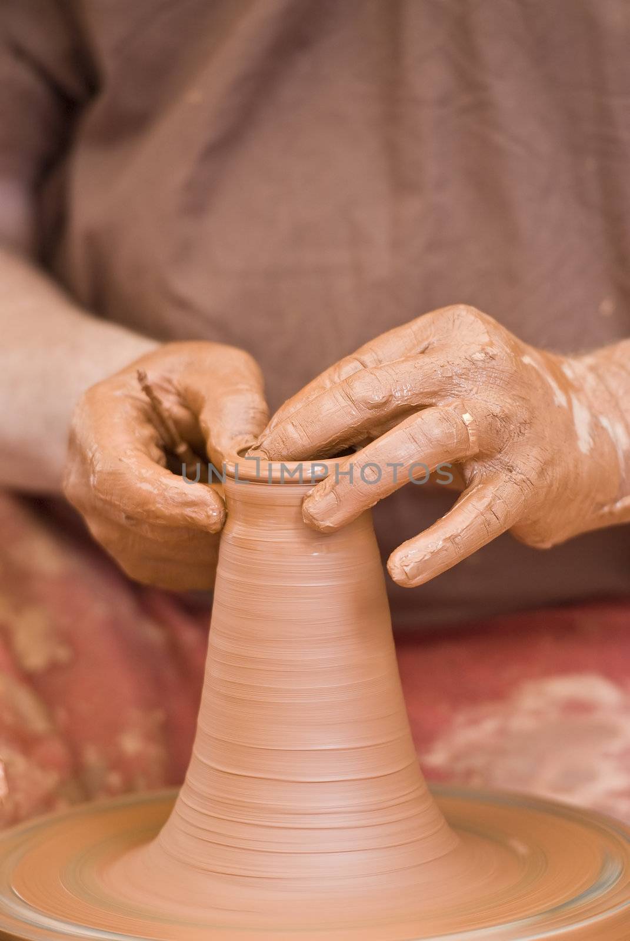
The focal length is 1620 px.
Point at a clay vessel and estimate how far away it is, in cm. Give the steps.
Position in the image: (297, 733)
Endpoints: (294, 925), (305, 466)
Apparent span = sqrt((305 - 294)^2 + (925 - 466)^2) = 459 px
True span: about 18.5 cm
Distance from the camera = focal length * true span / apparent span = 1620 * 18.5 / 459 = 65.3 cm
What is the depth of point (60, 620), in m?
0.89
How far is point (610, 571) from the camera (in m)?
0.91
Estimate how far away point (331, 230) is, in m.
0.89
